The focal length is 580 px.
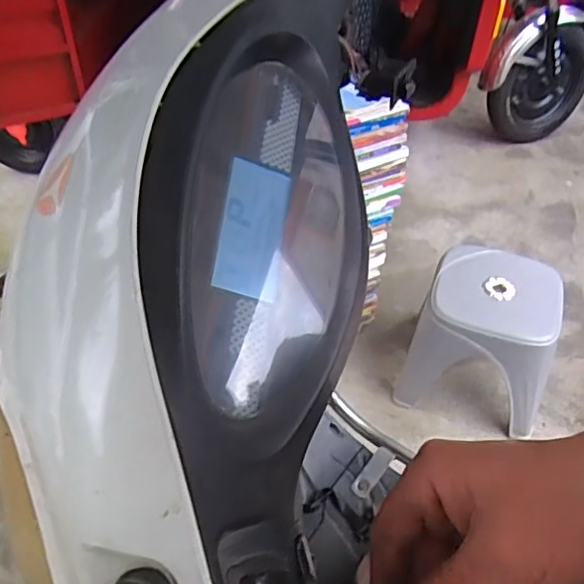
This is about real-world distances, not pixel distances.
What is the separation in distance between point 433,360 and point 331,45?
103.6 centimetres

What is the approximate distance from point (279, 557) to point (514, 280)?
3.522 ft

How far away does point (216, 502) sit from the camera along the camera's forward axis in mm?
249

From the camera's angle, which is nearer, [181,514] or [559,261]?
[181,514]

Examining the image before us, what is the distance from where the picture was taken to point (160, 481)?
243mm

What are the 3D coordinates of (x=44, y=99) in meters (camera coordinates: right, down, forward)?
(-0.690, -0.535, 1.608)

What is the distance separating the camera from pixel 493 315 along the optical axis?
1165mm

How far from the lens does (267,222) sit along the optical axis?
340mm

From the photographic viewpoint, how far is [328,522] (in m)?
0.869

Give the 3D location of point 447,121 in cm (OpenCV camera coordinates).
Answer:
(56.9, -62.4, 211.6)

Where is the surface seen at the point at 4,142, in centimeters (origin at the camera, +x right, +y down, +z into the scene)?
(-88.0, -45.8, 176.9)

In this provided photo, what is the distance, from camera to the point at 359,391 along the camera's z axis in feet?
4.351

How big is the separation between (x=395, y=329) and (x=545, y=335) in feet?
1.367

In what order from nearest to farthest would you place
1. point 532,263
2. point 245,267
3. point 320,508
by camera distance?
point 245,267, point 320,508, point 532,263

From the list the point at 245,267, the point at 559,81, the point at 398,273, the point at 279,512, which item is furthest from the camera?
the point at 559,81

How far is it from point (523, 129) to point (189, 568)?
79.63 inches

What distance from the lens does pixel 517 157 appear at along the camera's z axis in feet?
6.452

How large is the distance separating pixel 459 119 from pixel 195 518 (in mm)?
2146

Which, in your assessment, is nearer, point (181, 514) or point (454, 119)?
point (181, 514)

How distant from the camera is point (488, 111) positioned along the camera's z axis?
2.143m

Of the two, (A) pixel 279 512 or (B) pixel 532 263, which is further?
(B) pixel 532 263

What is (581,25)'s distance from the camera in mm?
2029

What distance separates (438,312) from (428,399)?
0.722ft
